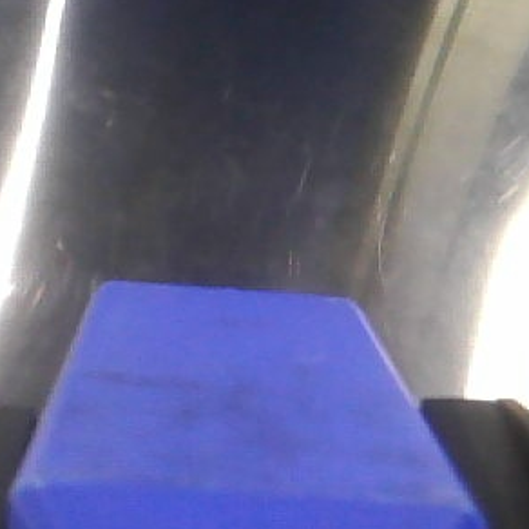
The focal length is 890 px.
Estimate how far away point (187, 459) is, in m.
0.08
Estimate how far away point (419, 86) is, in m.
0.37
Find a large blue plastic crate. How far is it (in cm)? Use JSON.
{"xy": [241, 508], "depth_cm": 7.6}
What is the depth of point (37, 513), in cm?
7.6
